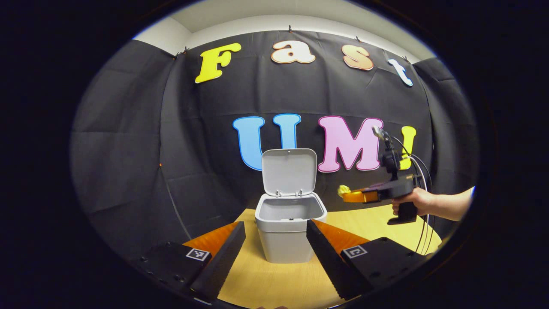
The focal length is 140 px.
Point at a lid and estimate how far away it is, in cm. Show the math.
Location: (288, 164)
Opposite edges: (262, 172), (316, 172)
Size in pixels = 316 − 262 = 54 px
True size ≈ 19.7 cm
Depth = focal length × true size ÷ size in pixels = 140 × 19.7 ÷ 54 = 51.1 cm
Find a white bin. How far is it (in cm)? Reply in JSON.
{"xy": [290, 205], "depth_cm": 53.8}
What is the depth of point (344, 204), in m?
0.723
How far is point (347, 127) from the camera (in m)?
0.583
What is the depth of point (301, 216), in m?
0.546
